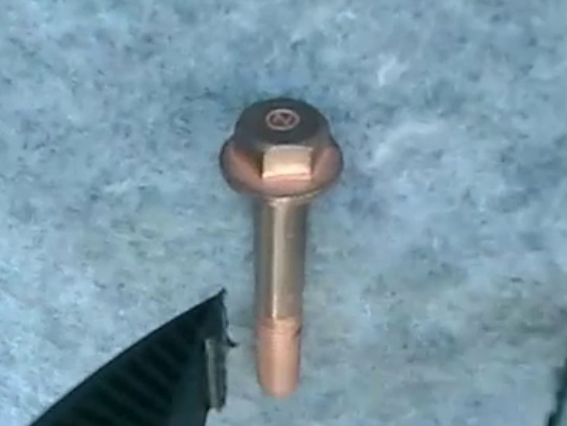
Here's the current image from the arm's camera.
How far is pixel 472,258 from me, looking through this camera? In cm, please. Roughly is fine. 13 centimetres.
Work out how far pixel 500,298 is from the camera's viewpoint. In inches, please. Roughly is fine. 5 inches.
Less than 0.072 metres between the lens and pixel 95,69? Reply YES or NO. NO.
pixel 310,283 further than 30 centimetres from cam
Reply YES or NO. NO.
